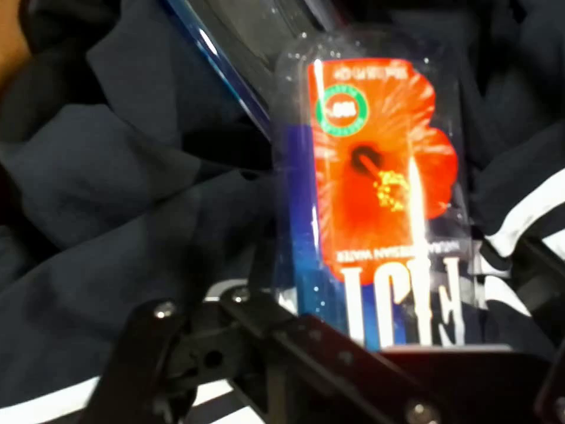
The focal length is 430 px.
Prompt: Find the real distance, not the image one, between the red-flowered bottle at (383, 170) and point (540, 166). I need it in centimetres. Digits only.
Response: 6.1

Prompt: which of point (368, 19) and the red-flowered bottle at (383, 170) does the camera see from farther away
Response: point (368, 19)

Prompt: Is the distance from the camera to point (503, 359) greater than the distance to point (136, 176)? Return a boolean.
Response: False

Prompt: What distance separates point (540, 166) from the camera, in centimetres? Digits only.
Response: 15.3

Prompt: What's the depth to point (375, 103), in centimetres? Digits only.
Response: 14.8

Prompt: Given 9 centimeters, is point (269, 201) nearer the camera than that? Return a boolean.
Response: False

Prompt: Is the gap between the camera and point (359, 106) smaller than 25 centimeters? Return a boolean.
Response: True

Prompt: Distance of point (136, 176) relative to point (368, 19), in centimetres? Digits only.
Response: 11.3

